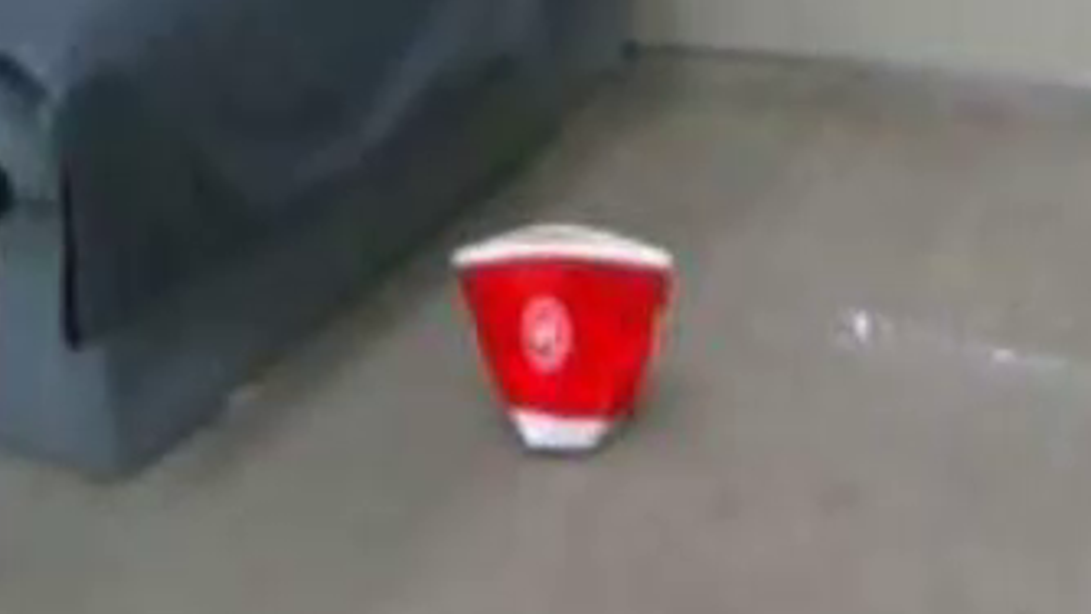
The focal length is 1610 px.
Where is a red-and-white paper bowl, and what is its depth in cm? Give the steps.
Position in the image: (560, 298)
Edge pixels: (488, 361), (665, 302)
Apparent size = sqrt((665 - 488)^2 + (361 - 302)^2) = 187 px
Physical size ≈ 12.4 cm
Distance from the camera = focal length * physical size / apparent size = 1610 * 12.4 / 187 = 106.8 cm
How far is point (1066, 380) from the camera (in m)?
1.07
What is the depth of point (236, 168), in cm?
112.1
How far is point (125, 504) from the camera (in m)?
1.11
